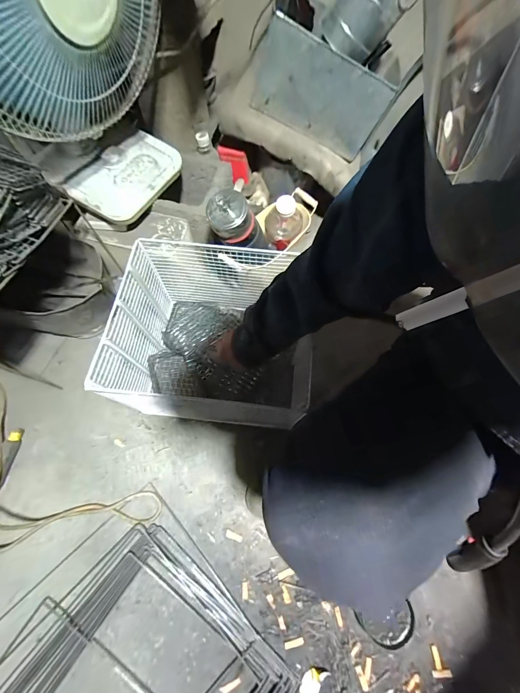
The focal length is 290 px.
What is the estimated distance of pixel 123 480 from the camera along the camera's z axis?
61.3 centimetres

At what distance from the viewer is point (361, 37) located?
0.58 m

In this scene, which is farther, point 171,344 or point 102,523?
point 171,344

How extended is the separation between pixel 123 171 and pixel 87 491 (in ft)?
2.25

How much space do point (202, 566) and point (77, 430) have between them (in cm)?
39.8

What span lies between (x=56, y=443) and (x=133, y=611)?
14.50 inches

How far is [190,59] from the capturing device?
0.63 meters

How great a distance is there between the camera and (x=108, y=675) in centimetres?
49.3

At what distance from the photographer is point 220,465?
62.8cm

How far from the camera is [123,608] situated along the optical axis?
0.53m

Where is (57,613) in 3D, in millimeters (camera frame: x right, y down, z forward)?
(-371, 488, 522)

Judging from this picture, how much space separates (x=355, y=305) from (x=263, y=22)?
32.14 inches

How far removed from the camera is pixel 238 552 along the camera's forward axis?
575mm

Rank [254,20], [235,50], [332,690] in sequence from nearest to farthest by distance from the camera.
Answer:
[332,690]
[254,20]
[235,50]

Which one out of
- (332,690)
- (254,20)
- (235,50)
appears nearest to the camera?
(332,690)

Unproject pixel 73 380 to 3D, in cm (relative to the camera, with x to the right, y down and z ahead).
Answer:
(-44.9, 8.2, 68.5)

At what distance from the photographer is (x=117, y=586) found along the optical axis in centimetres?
54.0

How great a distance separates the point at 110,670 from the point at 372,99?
121.5 centimetres

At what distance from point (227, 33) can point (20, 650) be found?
1333 mm

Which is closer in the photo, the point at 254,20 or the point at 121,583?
the point at 121,583

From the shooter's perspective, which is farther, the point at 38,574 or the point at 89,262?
the point at 89,262

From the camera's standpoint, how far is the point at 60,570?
21.59 inches

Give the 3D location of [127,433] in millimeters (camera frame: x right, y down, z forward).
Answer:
(-303, 199, 651)
